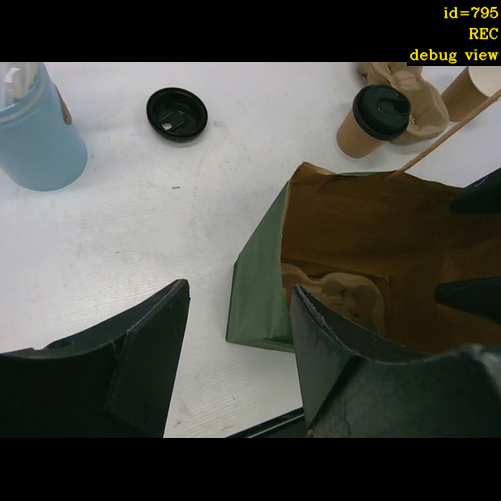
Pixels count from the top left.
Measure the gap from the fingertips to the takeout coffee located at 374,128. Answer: Around 39.3 centimeters, I'd say.
